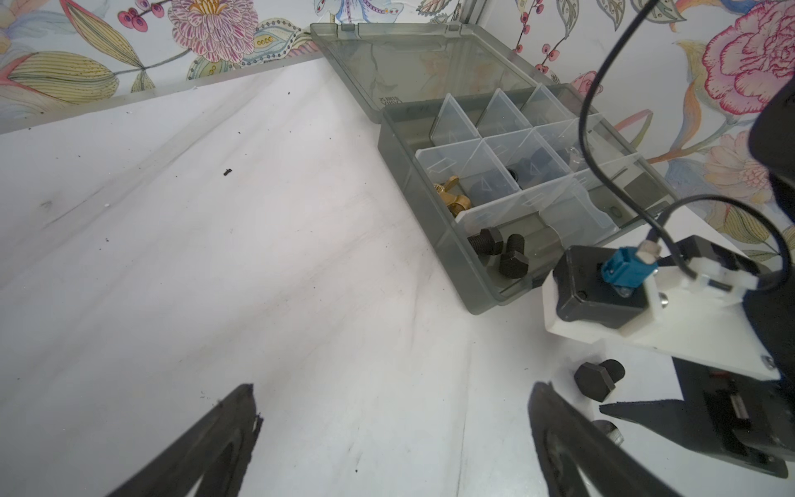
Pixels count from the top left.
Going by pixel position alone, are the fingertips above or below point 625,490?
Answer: Above.
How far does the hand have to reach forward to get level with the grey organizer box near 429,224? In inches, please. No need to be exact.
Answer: 7 inches.
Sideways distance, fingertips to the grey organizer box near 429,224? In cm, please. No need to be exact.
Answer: 3 centimeters to the right.
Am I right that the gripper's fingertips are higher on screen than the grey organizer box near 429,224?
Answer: No.
